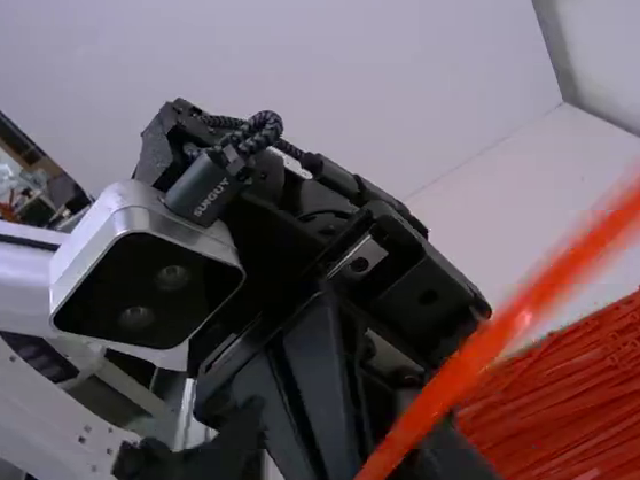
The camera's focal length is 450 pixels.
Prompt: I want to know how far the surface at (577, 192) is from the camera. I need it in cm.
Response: 61.0 centimeters

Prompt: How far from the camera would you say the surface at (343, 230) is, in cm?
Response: 15.2 centimeters

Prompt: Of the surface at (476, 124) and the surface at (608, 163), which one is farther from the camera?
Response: the surface at (476, 124)

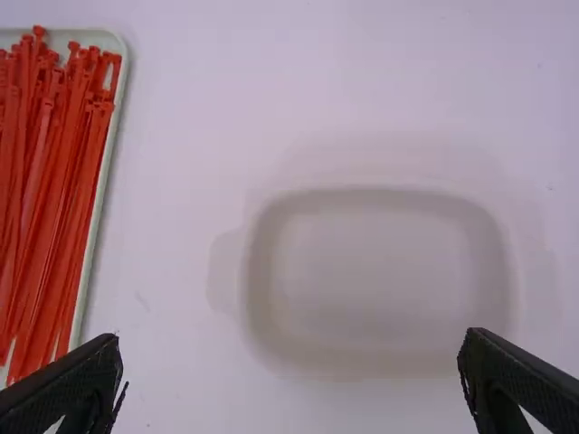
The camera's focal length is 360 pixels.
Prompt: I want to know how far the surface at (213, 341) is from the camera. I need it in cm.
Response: 29.3 centimeters

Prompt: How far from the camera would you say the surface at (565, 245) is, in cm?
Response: 27.4 centimeters

